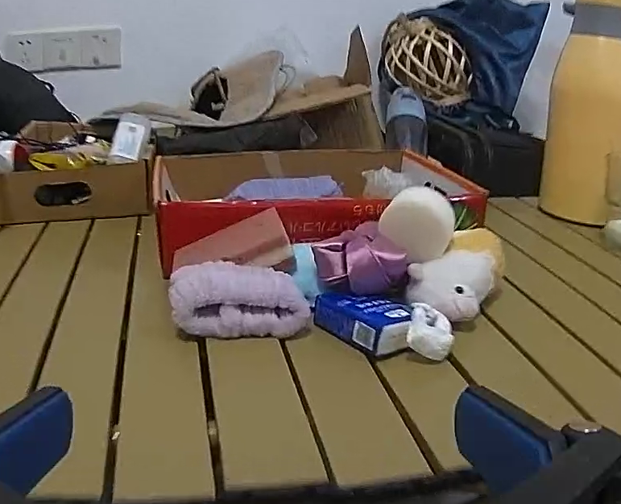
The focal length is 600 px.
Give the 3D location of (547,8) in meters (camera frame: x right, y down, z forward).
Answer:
(0.519, -0.520, 1.154)

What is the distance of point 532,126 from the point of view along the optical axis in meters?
1.440

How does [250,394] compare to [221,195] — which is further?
[221,195]

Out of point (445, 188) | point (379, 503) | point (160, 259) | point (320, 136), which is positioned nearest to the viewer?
point (379, 503)

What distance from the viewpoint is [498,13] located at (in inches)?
45.60

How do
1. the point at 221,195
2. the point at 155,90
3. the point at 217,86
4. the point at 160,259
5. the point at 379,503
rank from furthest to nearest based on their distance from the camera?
1. the point at 155,90
2. the point at 217,86
3. the point at 221,195
4. the point at 160,259
5. the point at 379,503

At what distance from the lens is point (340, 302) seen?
0.450 metres

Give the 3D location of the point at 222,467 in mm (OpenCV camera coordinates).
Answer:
(-46, 115, 305)

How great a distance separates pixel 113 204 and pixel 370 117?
1.498 ft

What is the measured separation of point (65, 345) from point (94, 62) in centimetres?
94.7

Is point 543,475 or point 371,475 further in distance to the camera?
point 371,475

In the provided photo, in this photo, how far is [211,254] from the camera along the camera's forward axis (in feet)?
1.616

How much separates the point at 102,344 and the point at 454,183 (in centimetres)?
41.3

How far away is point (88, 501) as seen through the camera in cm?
27.3

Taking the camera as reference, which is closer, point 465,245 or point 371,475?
point 371,475

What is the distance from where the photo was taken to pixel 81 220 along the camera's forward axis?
2.288 feet

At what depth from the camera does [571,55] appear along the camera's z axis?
705 mm

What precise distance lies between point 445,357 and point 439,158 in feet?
1.917

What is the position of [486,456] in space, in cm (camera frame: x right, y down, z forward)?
(3.9, 4.5, 12.3)

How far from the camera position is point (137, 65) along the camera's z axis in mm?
1210

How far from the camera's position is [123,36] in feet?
3.883

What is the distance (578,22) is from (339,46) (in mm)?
680

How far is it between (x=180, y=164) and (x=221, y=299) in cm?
34.6
